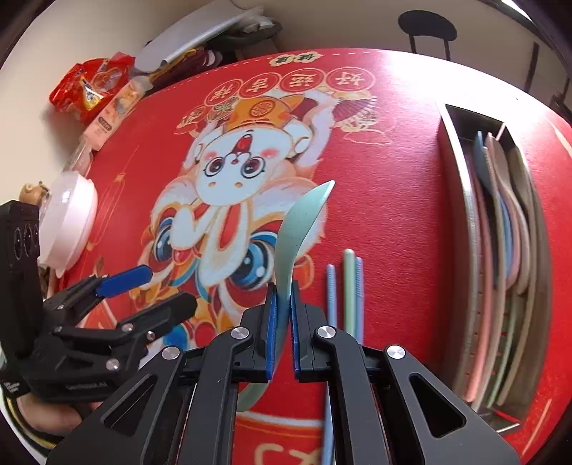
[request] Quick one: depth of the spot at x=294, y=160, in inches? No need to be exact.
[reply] Approximately 8 in.
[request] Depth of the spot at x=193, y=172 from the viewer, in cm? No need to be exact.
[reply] Depth: 25 cm.
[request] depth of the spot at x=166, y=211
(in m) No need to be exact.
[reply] About 0.24 m from the camera.
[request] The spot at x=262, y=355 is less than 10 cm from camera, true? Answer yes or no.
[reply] Yes.
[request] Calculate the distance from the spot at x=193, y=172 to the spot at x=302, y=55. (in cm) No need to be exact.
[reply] It comes to 31 cm.
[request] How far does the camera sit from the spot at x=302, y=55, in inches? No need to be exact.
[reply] The spot at x=302, y=55 sits about 12 in away.
